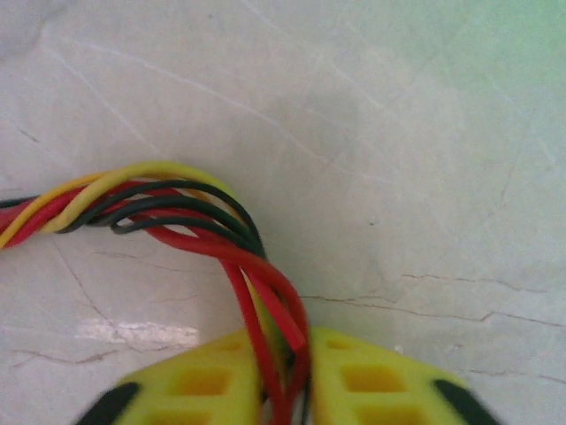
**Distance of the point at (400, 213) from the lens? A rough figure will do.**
85 mm

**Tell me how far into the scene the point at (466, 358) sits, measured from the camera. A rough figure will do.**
92 mm

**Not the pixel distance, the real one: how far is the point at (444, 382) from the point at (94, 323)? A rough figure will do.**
86 mm

